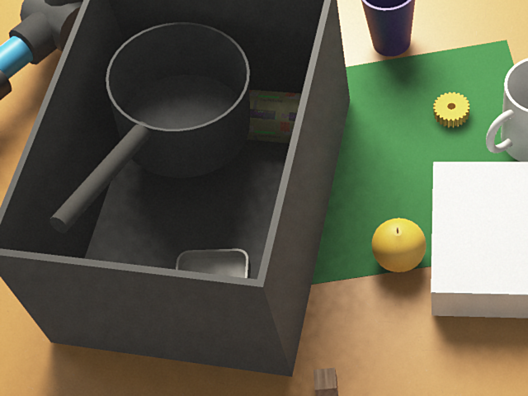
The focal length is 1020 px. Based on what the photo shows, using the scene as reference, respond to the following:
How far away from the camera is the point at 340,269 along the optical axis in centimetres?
122.9

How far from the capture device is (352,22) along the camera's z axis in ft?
4.73

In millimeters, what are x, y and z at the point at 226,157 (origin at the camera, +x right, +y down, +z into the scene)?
(-46, -50, 1238)

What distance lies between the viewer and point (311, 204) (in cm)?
117.5

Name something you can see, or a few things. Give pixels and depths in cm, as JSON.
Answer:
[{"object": "pot", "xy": [171, 96], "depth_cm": 130.7}, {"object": "gear", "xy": [451, 110], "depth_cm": 131.2}]

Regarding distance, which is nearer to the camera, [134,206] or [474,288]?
[474,288]

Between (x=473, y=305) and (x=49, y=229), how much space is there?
19.38 inches

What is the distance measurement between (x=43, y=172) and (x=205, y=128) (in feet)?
0.62

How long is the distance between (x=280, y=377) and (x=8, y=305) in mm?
361

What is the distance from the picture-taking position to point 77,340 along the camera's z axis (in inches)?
47.60

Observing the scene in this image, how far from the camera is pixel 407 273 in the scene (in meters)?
1.21

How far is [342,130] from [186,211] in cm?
23.0

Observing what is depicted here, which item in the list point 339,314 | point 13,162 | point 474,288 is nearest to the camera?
point 474,288

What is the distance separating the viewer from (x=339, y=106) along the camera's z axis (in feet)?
4.23

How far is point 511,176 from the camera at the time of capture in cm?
119.6

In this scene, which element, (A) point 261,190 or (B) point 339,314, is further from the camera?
(A) point 261,190

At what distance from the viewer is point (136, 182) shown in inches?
52.80

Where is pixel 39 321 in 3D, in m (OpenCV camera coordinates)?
(-0.261, 0.143, 1.183)
